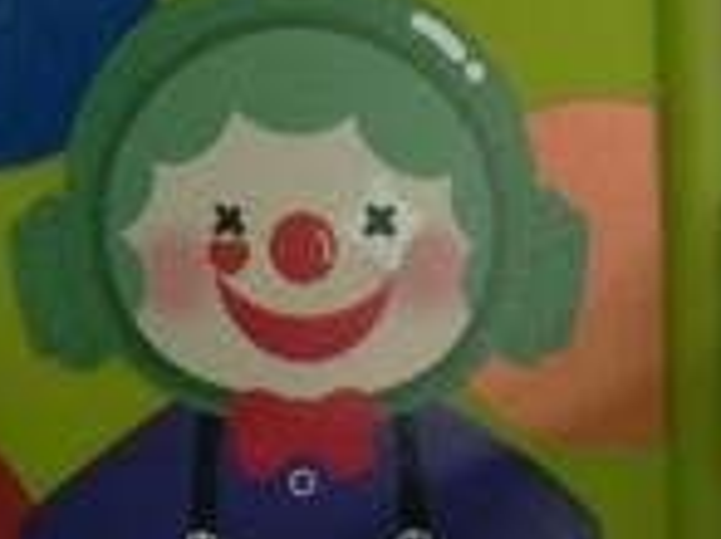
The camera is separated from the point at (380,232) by 85 millimetres.
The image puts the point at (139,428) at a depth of 83 millimetres.
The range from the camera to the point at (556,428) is 89 millimetres.
